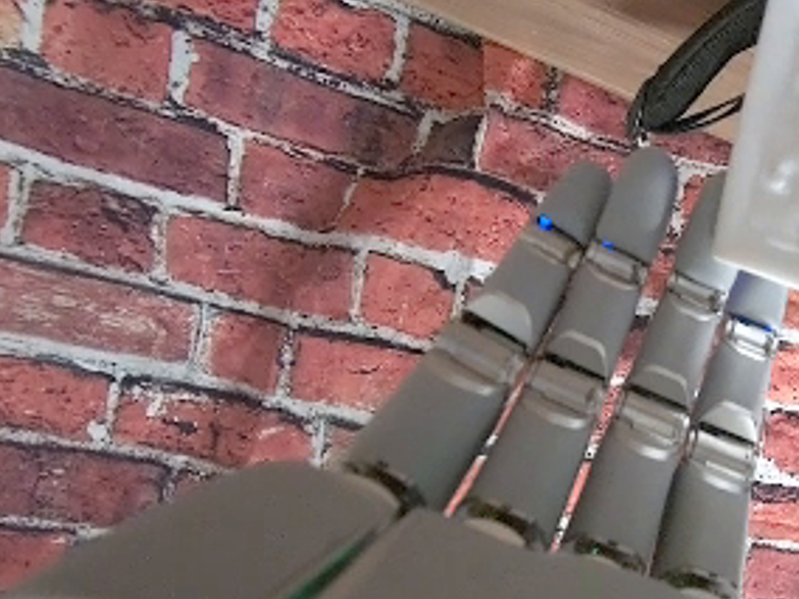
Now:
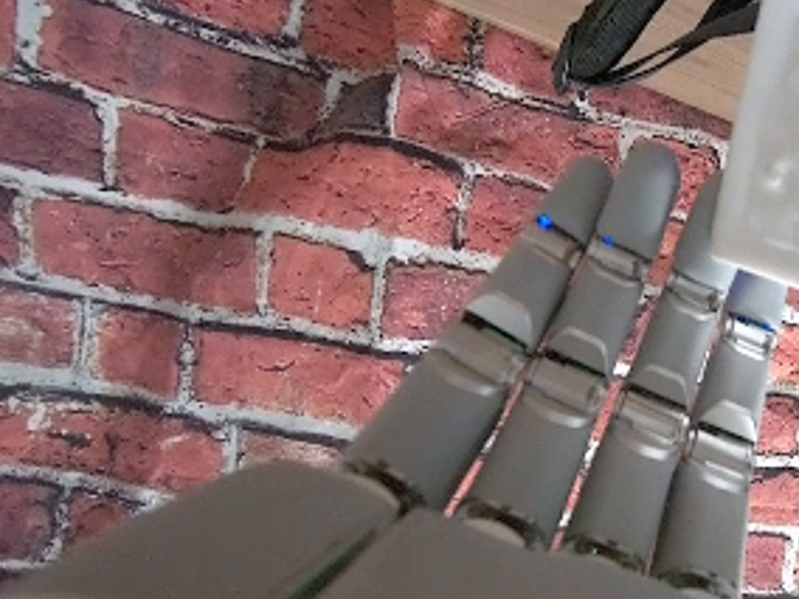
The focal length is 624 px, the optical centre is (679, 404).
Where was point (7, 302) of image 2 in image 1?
[139, 303]
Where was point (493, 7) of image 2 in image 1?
[571, 59]
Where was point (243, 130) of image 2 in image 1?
[345, 161]
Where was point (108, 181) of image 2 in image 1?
[230, 202]
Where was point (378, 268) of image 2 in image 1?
[458, 286]
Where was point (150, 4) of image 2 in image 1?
[278, 52]
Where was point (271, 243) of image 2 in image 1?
[366, 260]
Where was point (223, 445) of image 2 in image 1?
[312, 438]
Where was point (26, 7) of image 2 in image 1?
[179, 54]
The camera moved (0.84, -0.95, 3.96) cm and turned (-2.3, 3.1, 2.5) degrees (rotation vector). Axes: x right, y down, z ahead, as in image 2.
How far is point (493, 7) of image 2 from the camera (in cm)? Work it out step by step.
In image 1: (571, 59)
Lens distortion: small, but non-square pixels can throw off triangulation
Depth: about 46.6 cm
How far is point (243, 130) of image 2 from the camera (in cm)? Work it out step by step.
In image 1: (345, 161)
Lens distortion: small, but non-square pixels can throw off triangulation
Depth: about 49.6 cm
